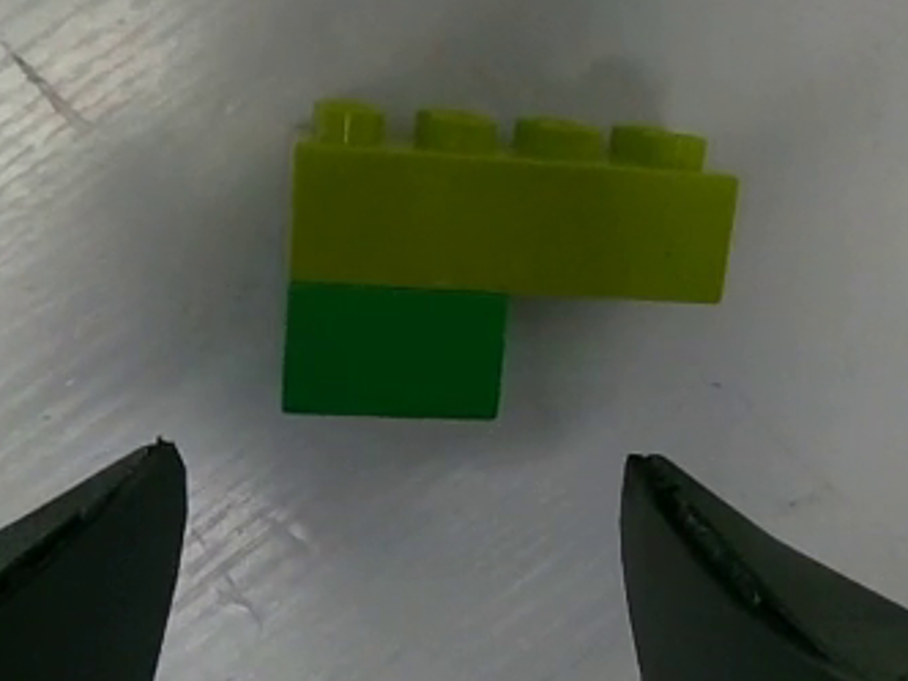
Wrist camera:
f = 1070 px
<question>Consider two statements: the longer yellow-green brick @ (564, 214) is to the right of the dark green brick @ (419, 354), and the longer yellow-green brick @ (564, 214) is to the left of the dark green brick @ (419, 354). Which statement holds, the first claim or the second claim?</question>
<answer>the first claim</answer>
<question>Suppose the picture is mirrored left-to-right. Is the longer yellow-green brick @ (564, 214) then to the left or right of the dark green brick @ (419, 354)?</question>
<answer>left</answer>
